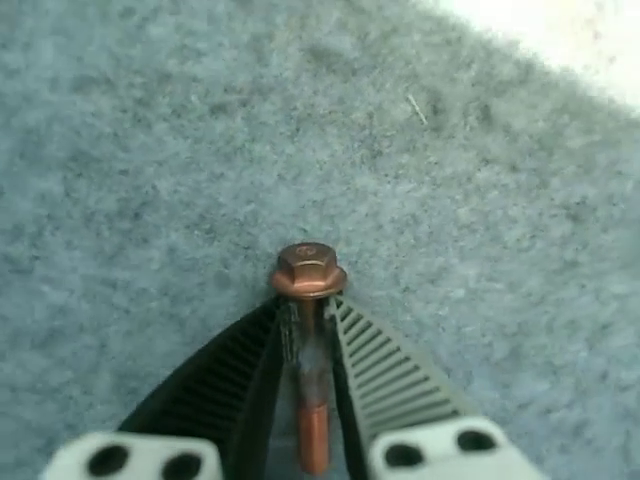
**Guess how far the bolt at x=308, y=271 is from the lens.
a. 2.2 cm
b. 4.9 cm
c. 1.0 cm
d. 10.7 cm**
d

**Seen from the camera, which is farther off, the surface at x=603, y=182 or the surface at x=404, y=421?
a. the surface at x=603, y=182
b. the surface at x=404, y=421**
a

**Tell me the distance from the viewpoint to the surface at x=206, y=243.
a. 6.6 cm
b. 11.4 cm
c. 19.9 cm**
b

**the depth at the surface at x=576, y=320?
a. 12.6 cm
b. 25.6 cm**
a

